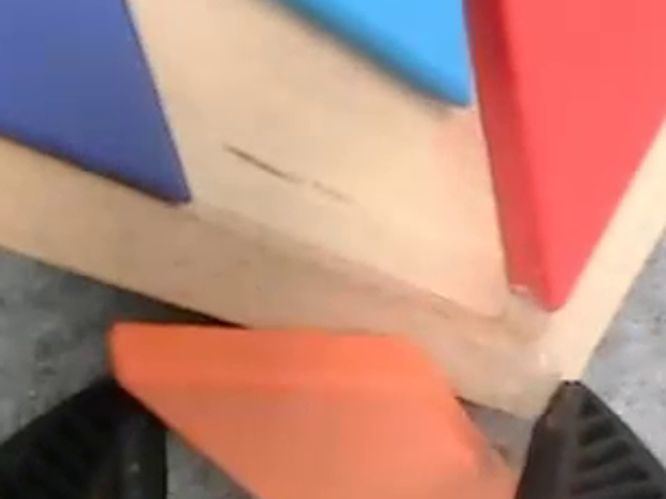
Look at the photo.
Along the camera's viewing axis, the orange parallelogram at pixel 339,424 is 11.1 centimeters out.
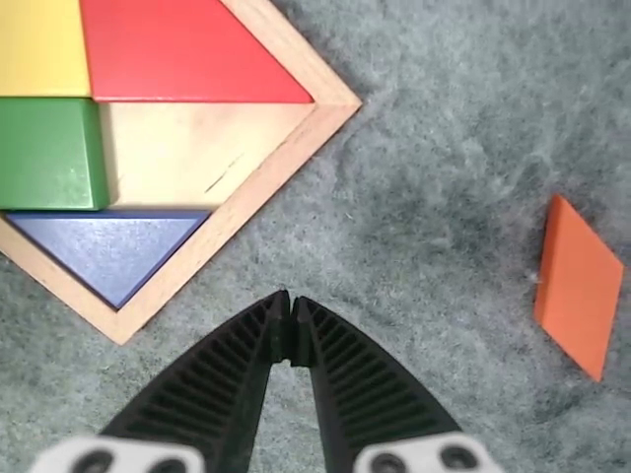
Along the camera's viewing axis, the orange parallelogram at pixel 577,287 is 15.7 centimeters out.
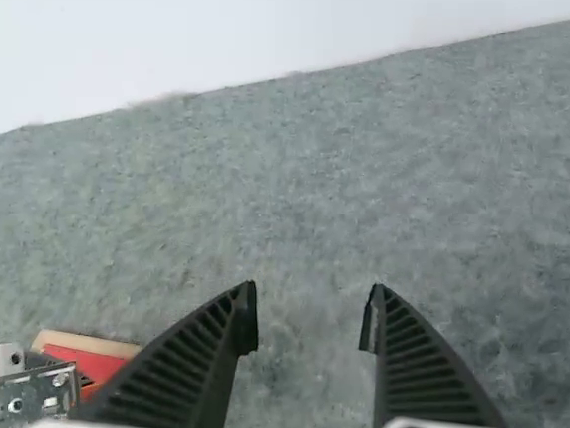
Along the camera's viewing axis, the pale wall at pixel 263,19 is 41.2 centimeters out.
